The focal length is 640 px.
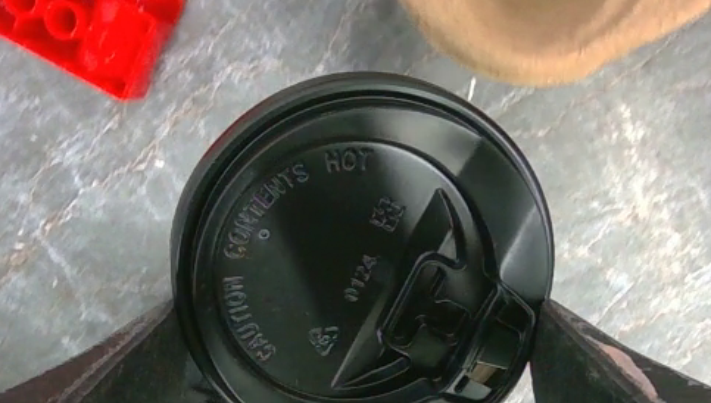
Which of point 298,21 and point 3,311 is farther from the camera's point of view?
point 3,311

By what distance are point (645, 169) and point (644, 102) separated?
2.6cm

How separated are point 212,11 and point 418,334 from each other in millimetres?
160

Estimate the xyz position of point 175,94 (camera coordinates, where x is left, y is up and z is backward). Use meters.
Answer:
(0.071, 0.042, -0.255)

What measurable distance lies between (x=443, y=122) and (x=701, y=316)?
18.1 cm

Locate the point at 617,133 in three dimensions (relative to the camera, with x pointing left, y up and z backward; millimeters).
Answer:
(-98, 25, -237)

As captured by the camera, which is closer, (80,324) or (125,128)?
(125,128)

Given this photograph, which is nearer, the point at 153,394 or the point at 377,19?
the point at 153,394

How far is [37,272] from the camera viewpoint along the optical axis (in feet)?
0.939

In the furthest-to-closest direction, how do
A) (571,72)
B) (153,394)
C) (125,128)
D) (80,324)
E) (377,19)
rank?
(80,324), (125,128), (377,19), (571,72), (153,394)

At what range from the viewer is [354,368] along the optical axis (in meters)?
0.141

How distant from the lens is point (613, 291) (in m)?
0.254

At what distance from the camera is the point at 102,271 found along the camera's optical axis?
0.924 ft

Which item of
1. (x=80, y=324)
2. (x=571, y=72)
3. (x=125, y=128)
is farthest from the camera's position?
(x=80, y=324)

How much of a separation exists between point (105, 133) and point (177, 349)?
0.154 meters

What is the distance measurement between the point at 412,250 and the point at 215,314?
0.045 meters

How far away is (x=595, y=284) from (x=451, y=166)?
148 millimetres

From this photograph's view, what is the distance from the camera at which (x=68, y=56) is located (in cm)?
23.4

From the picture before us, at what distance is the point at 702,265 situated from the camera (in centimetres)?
24.6

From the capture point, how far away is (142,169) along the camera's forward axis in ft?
0.872

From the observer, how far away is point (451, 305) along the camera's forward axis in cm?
13.7

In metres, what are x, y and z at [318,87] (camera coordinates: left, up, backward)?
(0.008, 0.024, -0.134)

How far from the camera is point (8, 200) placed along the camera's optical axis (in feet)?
0.911
